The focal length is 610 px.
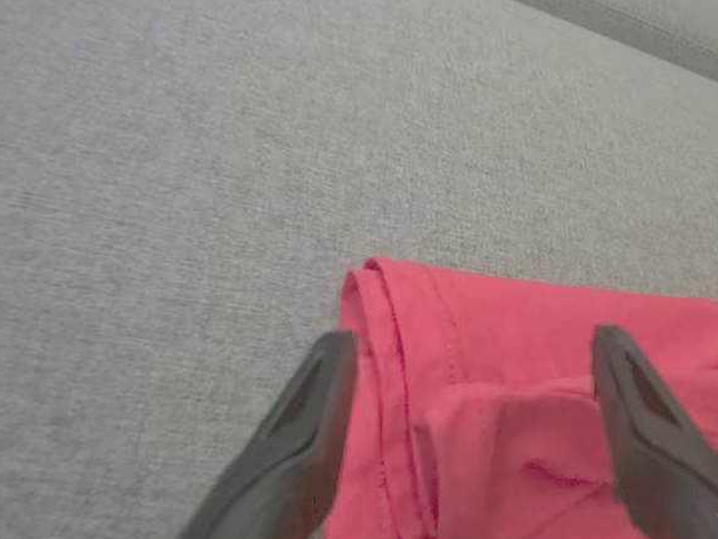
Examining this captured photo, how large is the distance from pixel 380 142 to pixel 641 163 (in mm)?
126

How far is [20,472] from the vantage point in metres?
0.138

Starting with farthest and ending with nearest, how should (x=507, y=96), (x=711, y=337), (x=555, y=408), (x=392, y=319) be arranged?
1. (x=507, y=96)
2. (x=711, y=337)
3. (x=392, y=319)
4. (x=555, y=408)

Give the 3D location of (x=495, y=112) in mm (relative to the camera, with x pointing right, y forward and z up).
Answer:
(59, 260, 68)

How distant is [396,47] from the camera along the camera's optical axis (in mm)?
274

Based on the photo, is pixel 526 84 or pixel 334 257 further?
pixel 526 84

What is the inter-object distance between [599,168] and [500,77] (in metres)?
0.066

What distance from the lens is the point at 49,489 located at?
13.8 centimetres

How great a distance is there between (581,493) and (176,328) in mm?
110

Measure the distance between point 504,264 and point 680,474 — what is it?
0.453 feet

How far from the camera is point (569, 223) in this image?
22.4cm

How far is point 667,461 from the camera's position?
0.231 feet

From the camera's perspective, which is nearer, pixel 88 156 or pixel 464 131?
pixel 88 156

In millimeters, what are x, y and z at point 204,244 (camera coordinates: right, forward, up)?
(-42, 182, 7)

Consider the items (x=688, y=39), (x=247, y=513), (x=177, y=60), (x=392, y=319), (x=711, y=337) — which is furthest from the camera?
(x=688, y=39)

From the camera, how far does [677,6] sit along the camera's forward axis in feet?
1.788

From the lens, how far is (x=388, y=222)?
20.2 cm

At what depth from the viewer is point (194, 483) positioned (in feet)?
0.471

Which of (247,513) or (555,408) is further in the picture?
(555,408)

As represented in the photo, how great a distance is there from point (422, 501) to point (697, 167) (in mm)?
237

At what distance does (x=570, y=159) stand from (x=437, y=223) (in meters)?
0.083

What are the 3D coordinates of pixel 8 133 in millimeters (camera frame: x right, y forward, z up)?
(-98, 192, 38)

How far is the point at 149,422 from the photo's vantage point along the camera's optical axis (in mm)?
150
